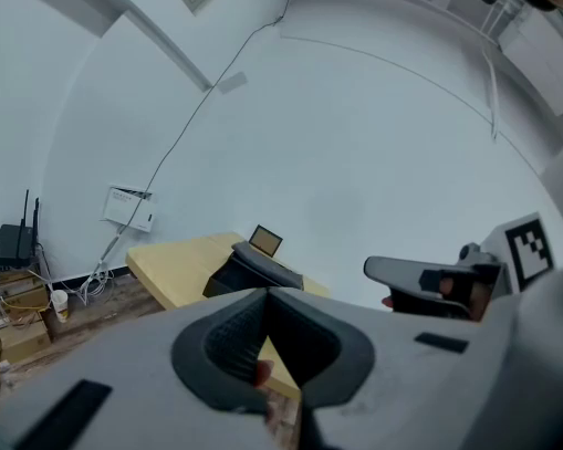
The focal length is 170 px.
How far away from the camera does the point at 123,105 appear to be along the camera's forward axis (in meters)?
0.44

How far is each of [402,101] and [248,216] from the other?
109.8 cm

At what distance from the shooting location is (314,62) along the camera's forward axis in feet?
2.48

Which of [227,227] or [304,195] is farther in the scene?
[227,227]

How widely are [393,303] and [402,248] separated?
765mm

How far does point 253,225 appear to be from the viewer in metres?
0.88

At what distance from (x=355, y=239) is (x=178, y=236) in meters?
1.04

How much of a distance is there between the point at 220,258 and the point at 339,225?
0.56 m

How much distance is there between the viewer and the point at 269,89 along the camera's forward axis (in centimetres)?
81.3

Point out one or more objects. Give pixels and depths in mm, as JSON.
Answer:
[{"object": "box", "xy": [251, 272], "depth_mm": 473}]

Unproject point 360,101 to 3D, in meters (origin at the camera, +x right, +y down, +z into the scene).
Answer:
(0.453, -0.664, 0.735)

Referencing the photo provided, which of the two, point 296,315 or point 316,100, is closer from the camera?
point 296,315

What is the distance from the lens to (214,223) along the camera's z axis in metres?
0.92

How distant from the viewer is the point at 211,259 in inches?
20.91

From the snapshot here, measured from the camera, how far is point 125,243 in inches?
32.07

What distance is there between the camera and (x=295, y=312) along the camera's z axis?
90mm

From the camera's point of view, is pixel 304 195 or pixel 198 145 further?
pixel 198 145

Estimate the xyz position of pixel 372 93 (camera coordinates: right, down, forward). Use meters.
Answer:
(0.535, -0.717, 0.717)
